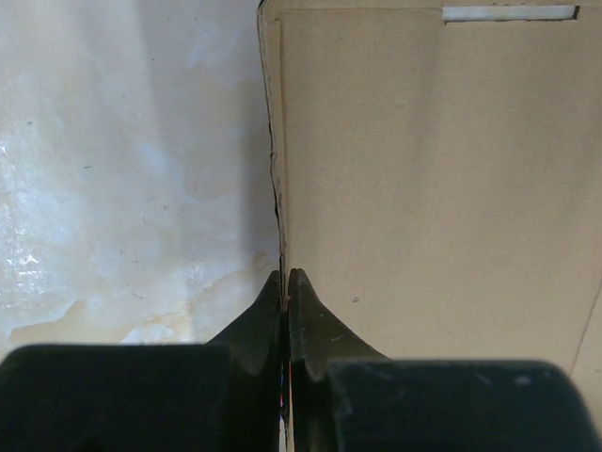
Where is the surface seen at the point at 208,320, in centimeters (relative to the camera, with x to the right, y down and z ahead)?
(-3.9, 4.0, 17.0)

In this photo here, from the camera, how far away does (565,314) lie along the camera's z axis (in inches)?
8.68

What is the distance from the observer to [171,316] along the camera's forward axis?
164 millimetres

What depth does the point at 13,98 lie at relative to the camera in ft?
0.39

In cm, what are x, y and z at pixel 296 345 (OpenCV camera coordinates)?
(-0.1, 2.4, 8.3)

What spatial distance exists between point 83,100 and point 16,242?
55mm

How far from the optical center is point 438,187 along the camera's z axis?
17.4 centimetres

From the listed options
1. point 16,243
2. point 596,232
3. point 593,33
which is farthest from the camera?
point 596,232

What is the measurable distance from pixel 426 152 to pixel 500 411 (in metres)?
0.15

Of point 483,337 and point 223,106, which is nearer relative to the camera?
point 223,106

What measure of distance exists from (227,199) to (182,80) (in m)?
0.04

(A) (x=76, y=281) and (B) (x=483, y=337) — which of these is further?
(B) (x=483, y=337)

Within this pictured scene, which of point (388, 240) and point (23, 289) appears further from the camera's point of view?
point (388, 240)

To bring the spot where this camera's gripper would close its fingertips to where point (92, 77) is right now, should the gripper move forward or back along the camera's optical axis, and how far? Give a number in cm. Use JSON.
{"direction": "back", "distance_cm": 2.6}

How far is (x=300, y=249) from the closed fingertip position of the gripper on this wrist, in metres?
0.02

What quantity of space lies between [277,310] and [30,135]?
96 mm

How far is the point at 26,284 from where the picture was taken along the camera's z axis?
0.468 feet

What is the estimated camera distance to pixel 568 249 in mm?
202

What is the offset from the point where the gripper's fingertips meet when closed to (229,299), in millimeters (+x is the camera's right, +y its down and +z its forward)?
(-25, 11, 20)

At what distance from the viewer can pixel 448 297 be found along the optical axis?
199mm

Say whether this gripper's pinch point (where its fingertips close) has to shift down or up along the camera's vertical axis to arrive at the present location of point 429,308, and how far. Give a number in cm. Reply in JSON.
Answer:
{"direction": "down", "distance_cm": 2.1}

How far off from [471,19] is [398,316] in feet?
0.42

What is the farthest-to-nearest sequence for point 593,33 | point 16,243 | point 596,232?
point 596,232
point 593,33
point 16,243

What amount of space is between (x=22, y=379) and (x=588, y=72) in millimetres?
208

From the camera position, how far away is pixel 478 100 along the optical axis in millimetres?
162

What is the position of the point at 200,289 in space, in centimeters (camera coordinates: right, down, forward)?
(-4.1, 2.6, 16.3)

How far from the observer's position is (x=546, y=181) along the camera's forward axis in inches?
7.23
